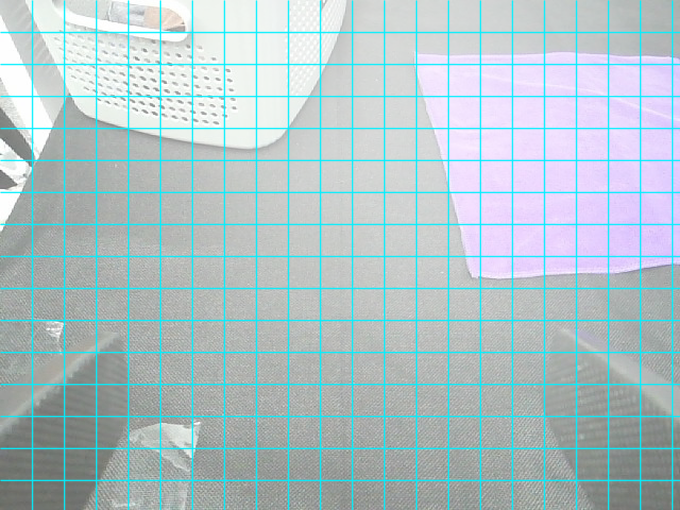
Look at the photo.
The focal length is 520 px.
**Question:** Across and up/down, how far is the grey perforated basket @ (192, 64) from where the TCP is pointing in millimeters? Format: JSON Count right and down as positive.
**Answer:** {"right_mm": -120, "down_mm": -46}

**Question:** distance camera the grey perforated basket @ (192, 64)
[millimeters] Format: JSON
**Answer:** {"estimate_mm": 455}

